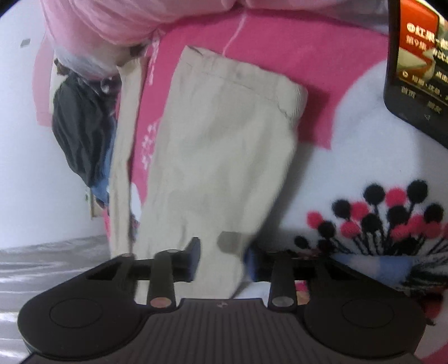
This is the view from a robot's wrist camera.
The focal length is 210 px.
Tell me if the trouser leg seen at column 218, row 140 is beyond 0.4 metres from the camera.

no

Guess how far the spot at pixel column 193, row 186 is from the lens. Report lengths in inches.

7.2 inches

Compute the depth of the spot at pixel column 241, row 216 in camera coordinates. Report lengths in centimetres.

13.8 centimetres

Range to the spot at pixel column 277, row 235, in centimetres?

12.5 centimetres

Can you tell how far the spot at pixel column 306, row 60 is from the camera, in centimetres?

9.2 centimetres

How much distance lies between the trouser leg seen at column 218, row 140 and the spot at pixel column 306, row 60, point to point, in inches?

3.3 inches

